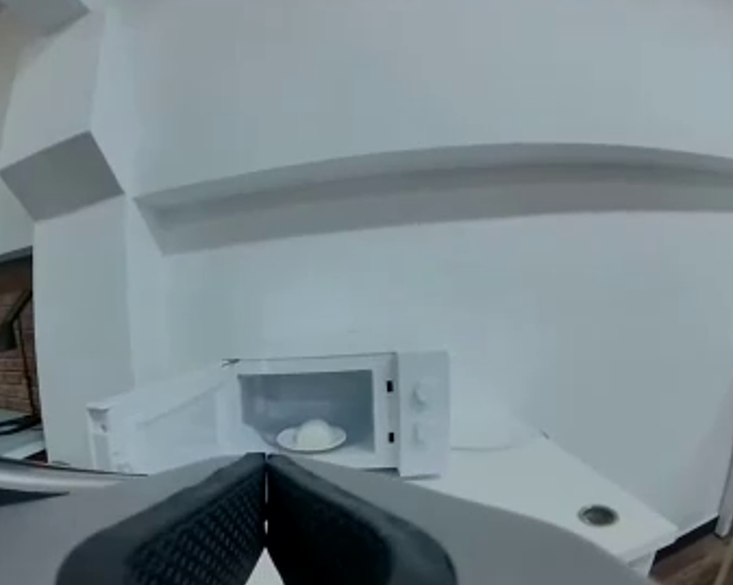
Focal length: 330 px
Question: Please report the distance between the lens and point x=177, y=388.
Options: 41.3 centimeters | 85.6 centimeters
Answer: 41.3 centimeters

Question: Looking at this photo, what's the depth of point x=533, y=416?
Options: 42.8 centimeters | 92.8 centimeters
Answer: 92.8 centimeters

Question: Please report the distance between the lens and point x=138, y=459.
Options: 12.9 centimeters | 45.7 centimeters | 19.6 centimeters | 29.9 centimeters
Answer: 29.9 centimeters

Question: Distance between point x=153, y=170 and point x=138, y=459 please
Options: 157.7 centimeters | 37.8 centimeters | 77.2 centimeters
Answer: 77.2 centimeters

